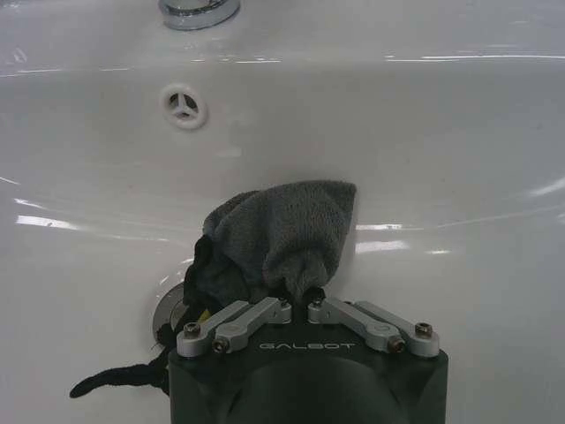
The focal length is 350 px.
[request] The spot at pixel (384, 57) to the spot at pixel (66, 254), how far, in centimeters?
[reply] Just about 26.2 centimeters.
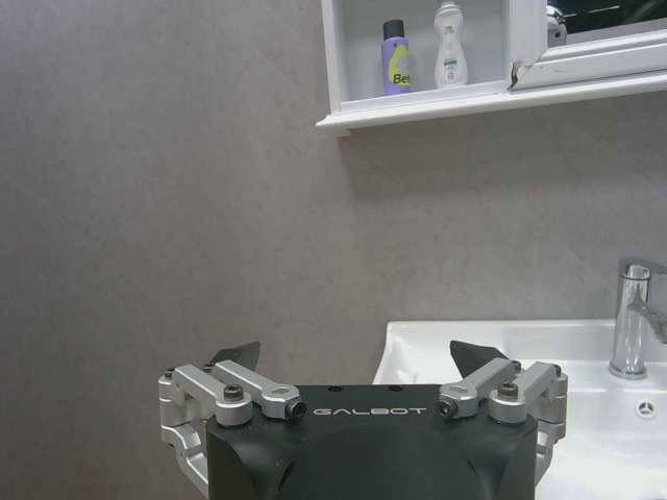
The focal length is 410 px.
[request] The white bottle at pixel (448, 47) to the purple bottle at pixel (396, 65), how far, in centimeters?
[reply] Just about 8.3 centimeters.
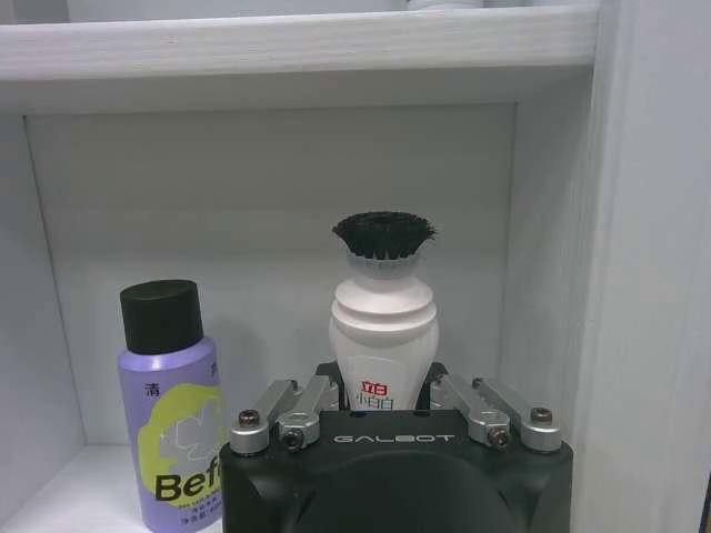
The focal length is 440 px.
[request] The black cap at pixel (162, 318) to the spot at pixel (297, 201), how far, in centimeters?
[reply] Just about 9.4 centimeters.
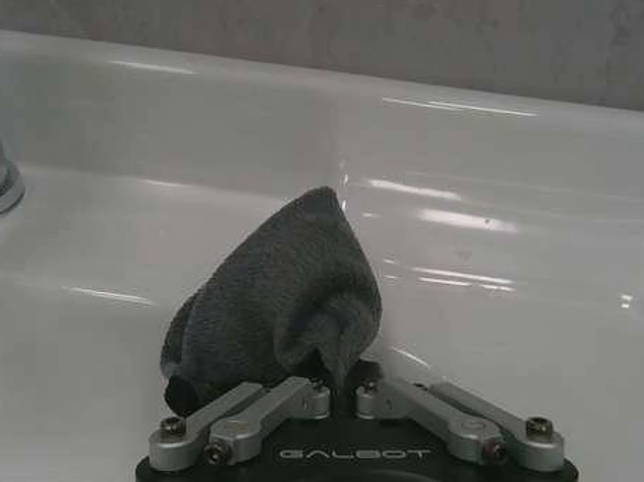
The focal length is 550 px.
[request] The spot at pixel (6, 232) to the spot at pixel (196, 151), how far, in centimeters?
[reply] Just about 10.2 centimeters.
